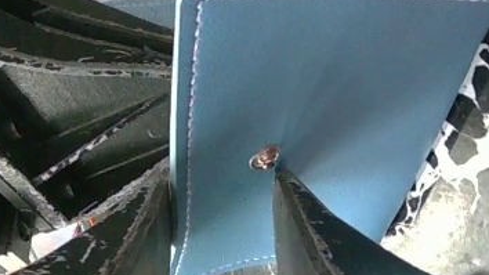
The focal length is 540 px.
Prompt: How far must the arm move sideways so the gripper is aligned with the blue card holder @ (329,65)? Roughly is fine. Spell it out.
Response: Two centimetres to the right

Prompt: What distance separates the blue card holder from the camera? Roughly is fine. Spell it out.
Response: Twelve centimetres

